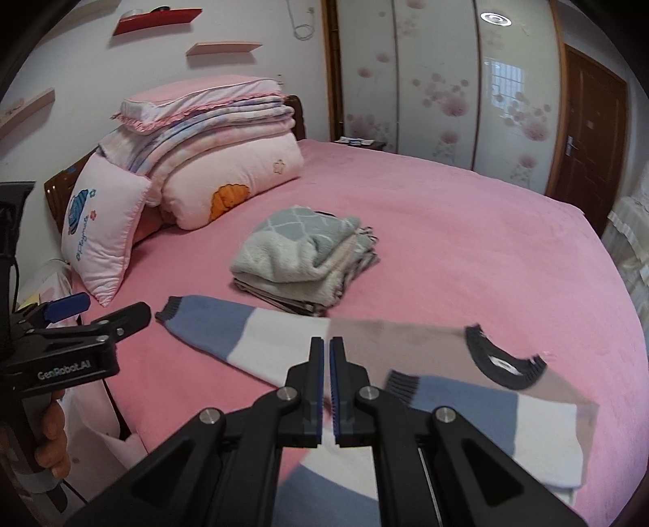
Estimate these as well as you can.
sensor-to-wardrobe at 446,81 distance ... 130.3 cm
measured distance the surface at 247,116 to the knitted sweater at 446,365 ... 88.9 cm
farther-by the knitted sweater at 446,365 vs the surface at 453,412 ... 26.4 cm
nearer item, the surface at 190,386 vs the surface at 141,257 ... the surface at 190,386
farther from camera (the surface at 247,116 vs the surface at 433,286) ... the surface at 247,116
the surface at 338,153 depth ... 139.9 cm
